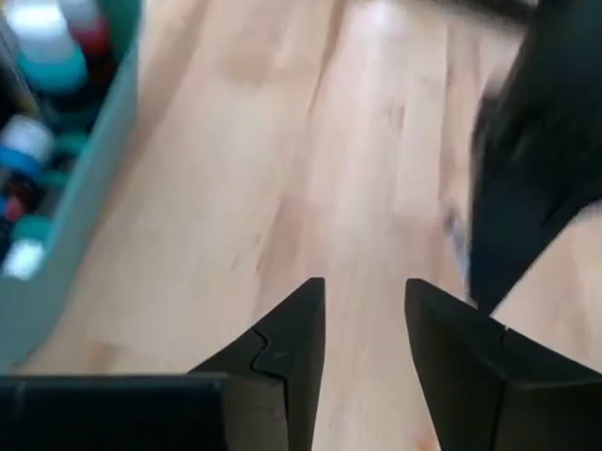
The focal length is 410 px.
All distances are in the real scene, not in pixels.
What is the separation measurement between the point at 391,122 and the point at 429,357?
1.140ft

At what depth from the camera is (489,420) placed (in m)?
0.060

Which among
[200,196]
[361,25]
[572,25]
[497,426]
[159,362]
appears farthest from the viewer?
[361,25]

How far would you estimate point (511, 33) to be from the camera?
54.4 centimetres

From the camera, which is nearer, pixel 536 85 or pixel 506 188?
pixel 536 85

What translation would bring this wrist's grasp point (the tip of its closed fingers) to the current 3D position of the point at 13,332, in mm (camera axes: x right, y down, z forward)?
(-152, 30, 89)

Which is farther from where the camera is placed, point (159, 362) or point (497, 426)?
point (159, 362)

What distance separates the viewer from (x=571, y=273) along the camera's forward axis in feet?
1.177

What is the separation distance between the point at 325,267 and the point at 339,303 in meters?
0.030

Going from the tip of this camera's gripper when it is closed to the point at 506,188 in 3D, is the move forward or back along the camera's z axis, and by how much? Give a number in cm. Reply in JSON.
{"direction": "forward", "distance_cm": 4.6}

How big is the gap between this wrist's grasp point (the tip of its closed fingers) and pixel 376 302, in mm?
200

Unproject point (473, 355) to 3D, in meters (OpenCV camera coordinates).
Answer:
(0.028, 0.021, 0.064)

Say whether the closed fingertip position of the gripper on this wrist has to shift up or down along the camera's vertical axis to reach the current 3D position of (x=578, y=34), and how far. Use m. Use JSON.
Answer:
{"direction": "up", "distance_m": 0.064}

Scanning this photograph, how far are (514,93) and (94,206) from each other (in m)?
0.248

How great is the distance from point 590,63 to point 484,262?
0.100 metres

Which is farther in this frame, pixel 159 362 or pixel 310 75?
pixel 310 75

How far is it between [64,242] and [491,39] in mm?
551

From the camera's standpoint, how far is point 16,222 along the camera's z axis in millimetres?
249

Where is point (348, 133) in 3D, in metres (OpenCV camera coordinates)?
(0.045, -0.086, 0.380)

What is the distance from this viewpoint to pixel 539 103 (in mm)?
95

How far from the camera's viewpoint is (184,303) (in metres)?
0.271

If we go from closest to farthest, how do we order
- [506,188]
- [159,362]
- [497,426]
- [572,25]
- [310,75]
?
[497,426] → [572,25] → [506,188] → [159,362] → [310,75]

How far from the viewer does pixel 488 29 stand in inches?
21.16

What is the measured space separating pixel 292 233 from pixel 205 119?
126mm

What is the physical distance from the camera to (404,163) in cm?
37.8

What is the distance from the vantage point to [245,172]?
33.3cm

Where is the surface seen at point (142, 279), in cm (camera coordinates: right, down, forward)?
(-10.3, 3.6, 27.3)
